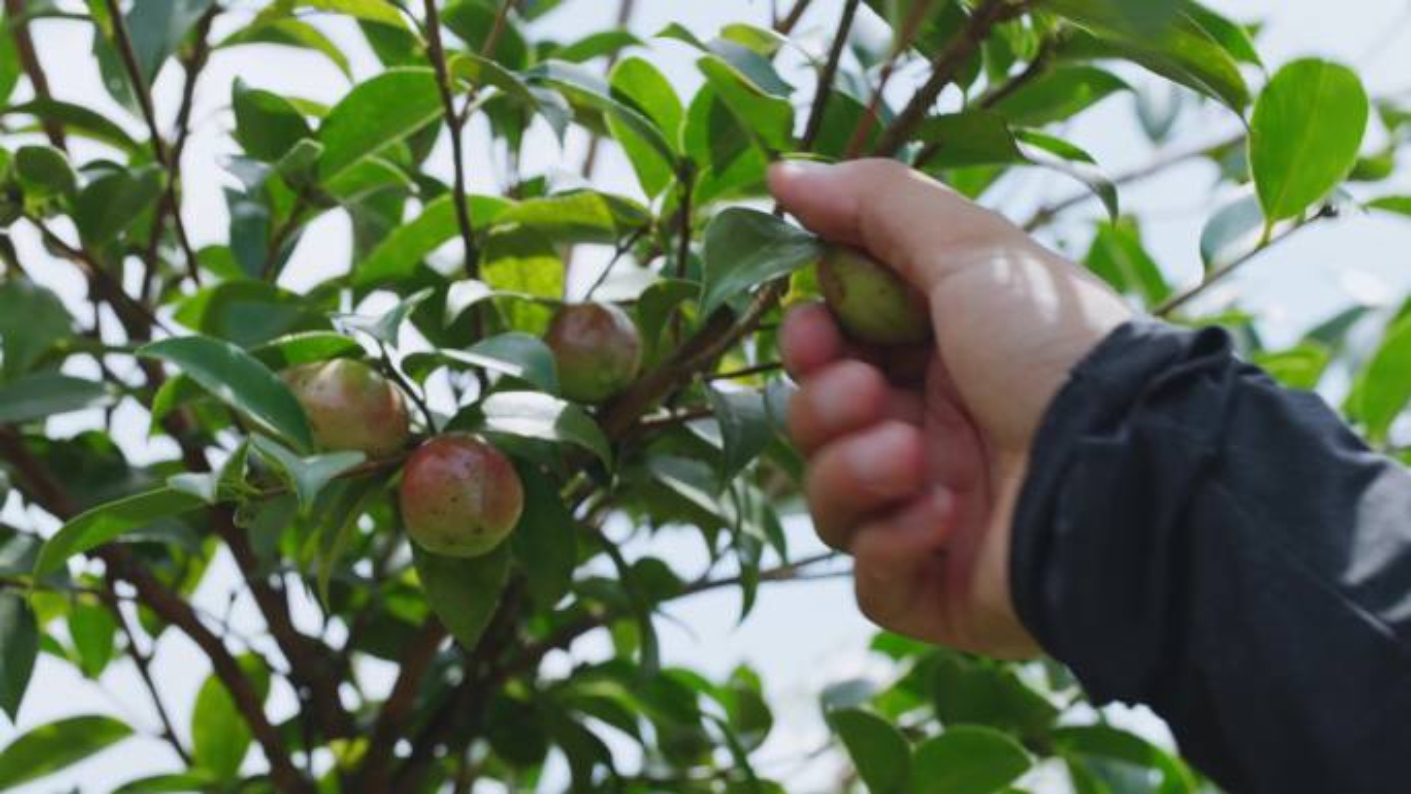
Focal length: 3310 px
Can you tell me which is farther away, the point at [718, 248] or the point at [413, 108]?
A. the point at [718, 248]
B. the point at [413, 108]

B

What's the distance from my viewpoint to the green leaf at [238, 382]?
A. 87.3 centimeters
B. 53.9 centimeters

A

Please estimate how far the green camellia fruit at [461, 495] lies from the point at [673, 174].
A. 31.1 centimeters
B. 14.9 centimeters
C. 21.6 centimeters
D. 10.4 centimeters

B

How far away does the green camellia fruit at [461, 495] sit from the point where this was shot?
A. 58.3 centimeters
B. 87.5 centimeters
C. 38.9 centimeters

B

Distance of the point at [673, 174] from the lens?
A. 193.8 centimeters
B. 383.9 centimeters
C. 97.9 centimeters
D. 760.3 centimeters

C

